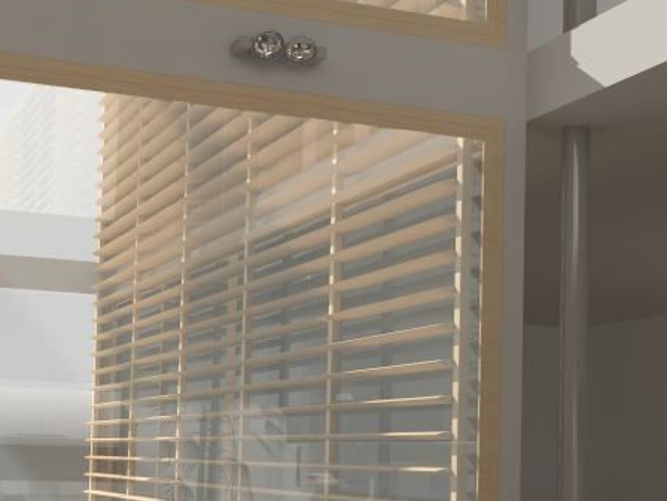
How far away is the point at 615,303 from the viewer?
39.1 feet

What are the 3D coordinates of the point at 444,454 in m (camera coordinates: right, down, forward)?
(0.46, 0.84, 5.42)

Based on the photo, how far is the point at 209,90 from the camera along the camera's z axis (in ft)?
17.1

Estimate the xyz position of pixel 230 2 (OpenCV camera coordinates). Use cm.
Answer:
(-41, -97, 531)

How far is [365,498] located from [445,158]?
4.78 ft

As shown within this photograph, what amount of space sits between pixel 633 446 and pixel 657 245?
4.63 metres

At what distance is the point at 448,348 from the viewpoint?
5491mm

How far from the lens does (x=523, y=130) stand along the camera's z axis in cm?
577

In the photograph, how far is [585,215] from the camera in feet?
18.9

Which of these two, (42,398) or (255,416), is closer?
(42,398)

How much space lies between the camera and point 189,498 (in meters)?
4.97

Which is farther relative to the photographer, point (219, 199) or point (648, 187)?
point (648, 187)

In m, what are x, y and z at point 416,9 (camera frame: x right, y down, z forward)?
(0.34, -1.00, 5.64)

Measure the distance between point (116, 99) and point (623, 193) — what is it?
3.20 m

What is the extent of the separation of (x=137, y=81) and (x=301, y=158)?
72 centimetres

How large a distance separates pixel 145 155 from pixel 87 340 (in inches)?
29.5

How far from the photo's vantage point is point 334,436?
5237mm

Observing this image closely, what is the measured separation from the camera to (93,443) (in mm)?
4850

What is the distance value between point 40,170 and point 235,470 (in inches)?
53.4

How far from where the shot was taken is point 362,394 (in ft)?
17.4

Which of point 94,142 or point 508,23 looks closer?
point 94,142

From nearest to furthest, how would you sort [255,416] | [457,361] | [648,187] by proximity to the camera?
[255,416], [457,361], [648,187]

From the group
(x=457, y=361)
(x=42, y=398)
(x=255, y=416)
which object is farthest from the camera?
(x=457, y=361)
